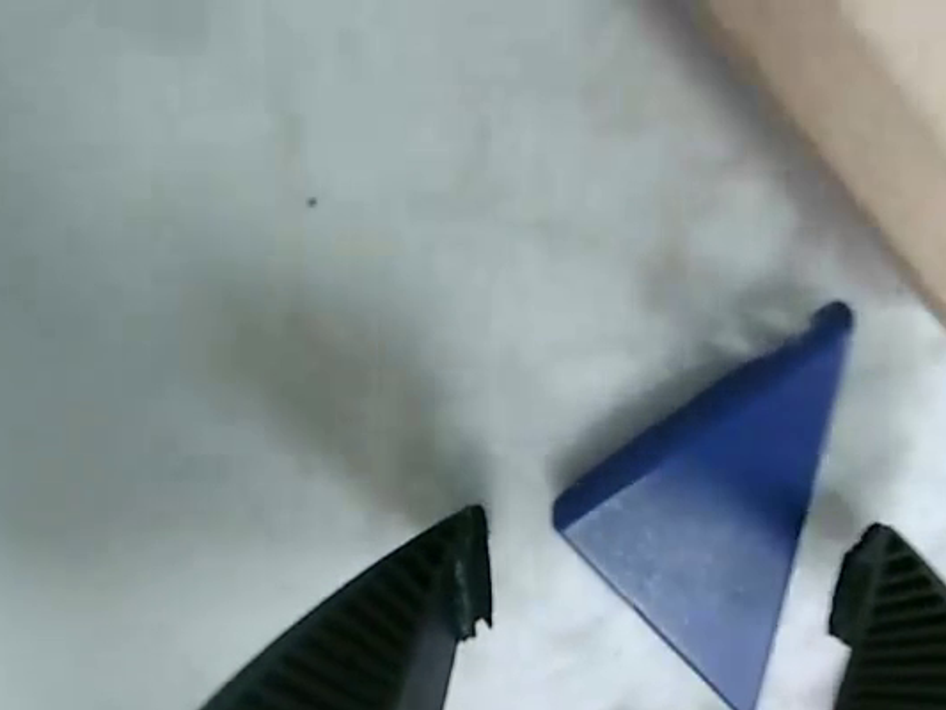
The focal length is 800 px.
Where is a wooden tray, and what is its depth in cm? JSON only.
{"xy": [874, 126], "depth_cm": 10.4}
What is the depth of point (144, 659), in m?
0.147
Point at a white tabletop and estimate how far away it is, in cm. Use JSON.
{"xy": [219, 267], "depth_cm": 11.8}
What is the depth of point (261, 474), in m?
0.131
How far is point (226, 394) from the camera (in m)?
0.125
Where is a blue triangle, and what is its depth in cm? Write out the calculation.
Position in the image: (714, 517)
Endpoints: (603, 460), (805, 514)
Size in pixels = √((805 - 603)² + (514 - 460)²) = 209 px
Real size ≈ 3.3 cm
Distance from the camera = focal length · real size / size in pixels = 800 · 3.3 / 209 = 12.6 cm
